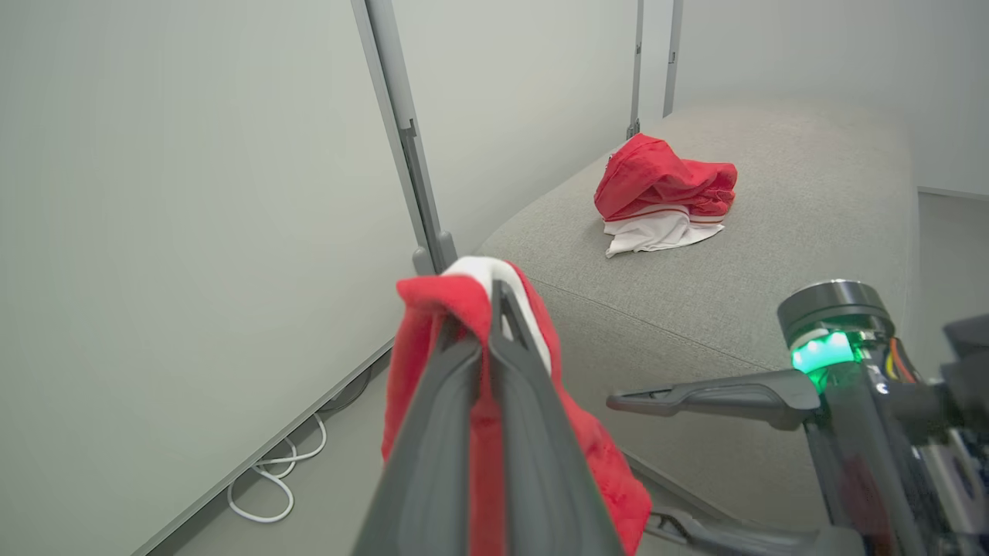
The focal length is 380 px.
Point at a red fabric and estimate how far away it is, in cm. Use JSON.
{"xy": [650, 178], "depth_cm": 42.7}
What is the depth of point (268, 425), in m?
0.654
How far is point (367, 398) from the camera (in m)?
0.807
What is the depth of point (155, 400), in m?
0.507
